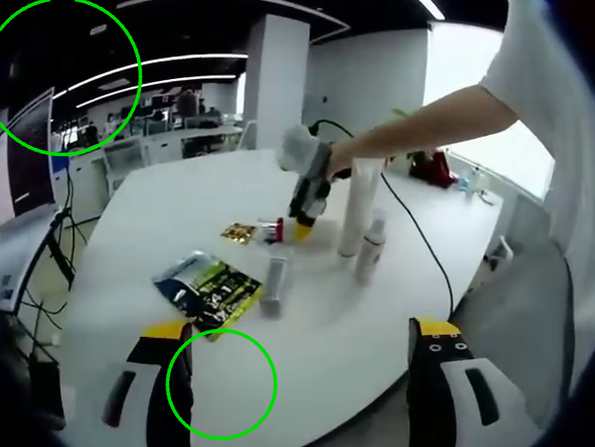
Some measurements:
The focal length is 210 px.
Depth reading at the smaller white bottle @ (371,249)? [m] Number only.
0.285

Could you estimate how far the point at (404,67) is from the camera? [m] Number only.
1.858

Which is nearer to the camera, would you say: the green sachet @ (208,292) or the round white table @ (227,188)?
green sachet

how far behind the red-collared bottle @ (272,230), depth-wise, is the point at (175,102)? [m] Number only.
2.940

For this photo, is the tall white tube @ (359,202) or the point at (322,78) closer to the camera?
tall white tube @ (359,202)

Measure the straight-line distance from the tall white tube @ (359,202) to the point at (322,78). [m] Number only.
3.682

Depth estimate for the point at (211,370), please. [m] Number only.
0.176

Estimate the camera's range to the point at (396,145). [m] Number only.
0.261

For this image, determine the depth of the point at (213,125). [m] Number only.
2.642

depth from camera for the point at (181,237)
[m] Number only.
0.385

